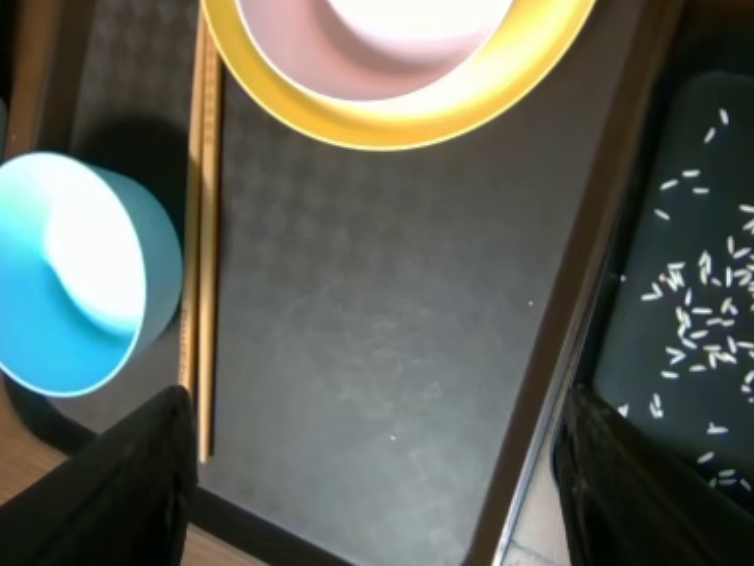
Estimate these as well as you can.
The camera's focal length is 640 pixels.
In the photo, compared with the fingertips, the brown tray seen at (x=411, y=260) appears higher.
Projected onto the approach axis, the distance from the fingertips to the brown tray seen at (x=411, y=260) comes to 18.6 cm.
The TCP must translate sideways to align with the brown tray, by 1.8 cm right.
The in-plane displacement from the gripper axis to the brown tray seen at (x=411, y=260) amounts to 1.8 cm right and 7.2 cm down.
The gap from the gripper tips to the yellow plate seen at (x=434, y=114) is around 19.3 cm.
